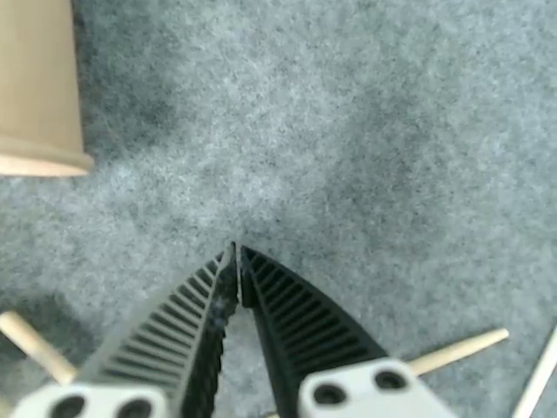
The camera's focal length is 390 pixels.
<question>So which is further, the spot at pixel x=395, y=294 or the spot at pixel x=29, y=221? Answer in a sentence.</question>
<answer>My answer is the spot at pixel x=395, y=294.</answer>
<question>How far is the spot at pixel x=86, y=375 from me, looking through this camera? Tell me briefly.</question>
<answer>Maybe 75 millimeters.</answer>
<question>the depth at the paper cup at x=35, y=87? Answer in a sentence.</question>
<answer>The camera is 71 millimeters from the paper cup at x=35, y=87.</answer>
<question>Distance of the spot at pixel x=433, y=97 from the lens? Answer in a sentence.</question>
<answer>I'd estimate 141 millimeters.</answer>
